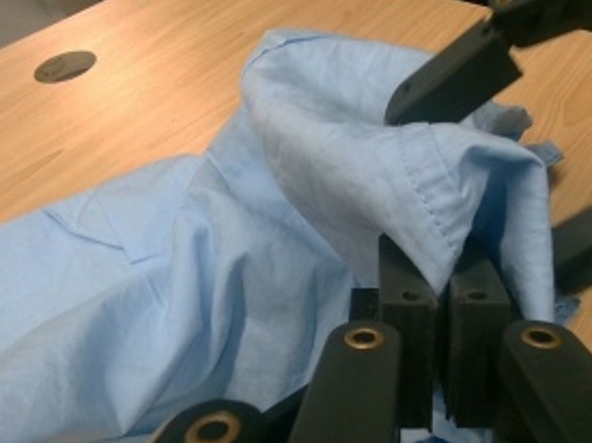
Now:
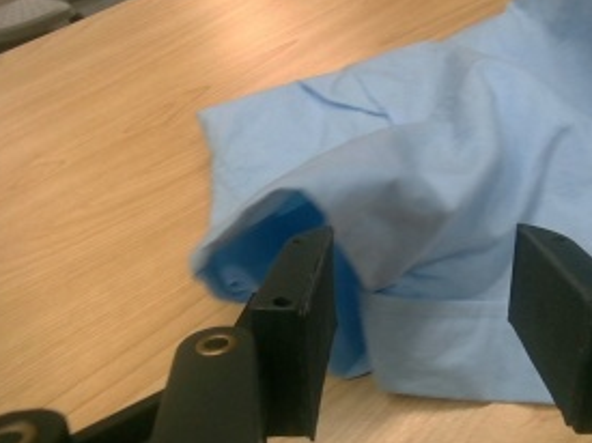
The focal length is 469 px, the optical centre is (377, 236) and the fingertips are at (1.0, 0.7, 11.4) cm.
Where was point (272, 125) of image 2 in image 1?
[8, 269]
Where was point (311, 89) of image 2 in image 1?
[56, 217]
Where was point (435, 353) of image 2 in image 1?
out of view
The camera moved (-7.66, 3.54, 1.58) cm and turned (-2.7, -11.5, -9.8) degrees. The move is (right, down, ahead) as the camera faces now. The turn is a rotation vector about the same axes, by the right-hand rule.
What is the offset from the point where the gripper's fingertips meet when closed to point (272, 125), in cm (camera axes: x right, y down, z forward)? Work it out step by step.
Match in image 1: (8, 269)
Lens distortion: small
With the camera's turn undone = (8, 269) rotated by (2.7, 11.5, 9.8) degrees = (142, 196)
Shift in x = 142 - 272 = -130 px
Pixels from centre = 142 - 377 = -235 px
Depth = (focal length * move right - pixels from centre * move ahead) / shift = (469 * (-7.66) - (-235) * 1.58) / (-130) = (-3592.54 - (-371.3)) / (-130) = -3221.24 / (-130) = 24.8 cm
Right of the camera = (x - centre x) * depth / focal length = (272 - 377) * 24.8 / 469 = -5.6 cm
Down from the camera = (y - centre y) * depth / focal length = (125 - 236) * 24.8 / 469 = -5.9 cm
From the fingertips = (right, down, depth) - fingertips = (-5.6, -5.9, 24.8) - (1.0, 0.7, 11.4) = (-6.6, -6.6, 13.4) cm
If I closed now, would that point be between the fingertips? no
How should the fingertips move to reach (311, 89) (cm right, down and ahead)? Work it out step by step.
Match in image 1: (56, 217)
Lens distortion: small
With the camera's turn undone = (56, 217) rotated by (2.7, 11.5, 9.8) degrees = (186, 156)
Shift in x = 186 - 311 = -125 px
Pixels from centre = 186 - 377 = -191 px
Depth = (focal length * move right - pixels from centre * move ahead) / shift = (469 * (-7.66) - (-191) * 1.58) / (-125) = (-3592.54 - (-301.78)) / (-125) = -3290.76 / (-125) = 26.3 cm
Right of the camera = (x - centre x) * depth / focal length = (311 - 377) * 26.3 / 469 = -3.7 cm
Down from the camera = (y - centre y) * depth / focal length = (89 - 236) * 26.3 / 469 = -8.2 cm
From the fingertips = (right, down, depth) - fingertips = (-3.7, -8.2, 26.3) - (1.0, 0.7, 11.4) = (-4.7, -8.9, 14.9) cm
If I closed now, would that point be between the fingertips? no
